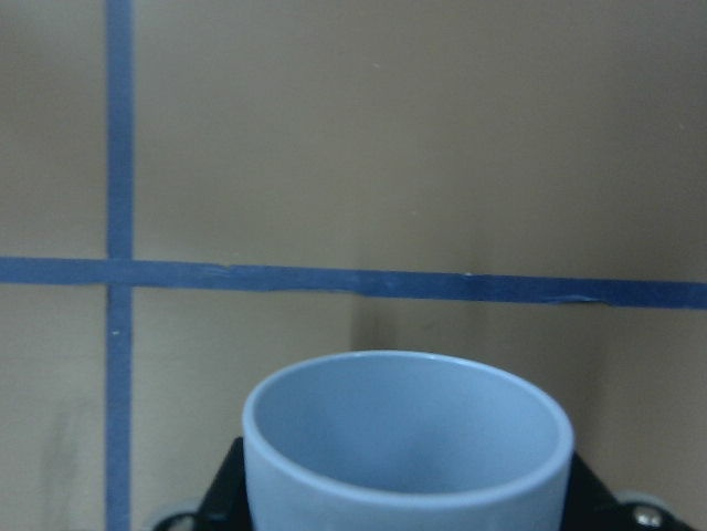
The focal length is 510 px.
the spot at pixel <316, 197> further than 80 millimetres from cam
yes
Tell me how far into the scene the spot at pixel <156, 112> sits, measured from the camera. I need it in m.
Around 0.190 metres.
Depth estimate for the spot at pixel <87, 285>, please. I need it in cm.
It's 19.5 centimetres away.
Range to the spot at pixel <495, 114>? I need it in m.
Around 0.188 metres.
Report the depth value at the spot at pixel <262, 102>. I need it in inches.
About 7.4 inches.
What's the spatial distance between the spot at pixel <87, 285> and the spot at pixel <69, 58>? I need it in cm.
The distance is about 8.5 centimetres.
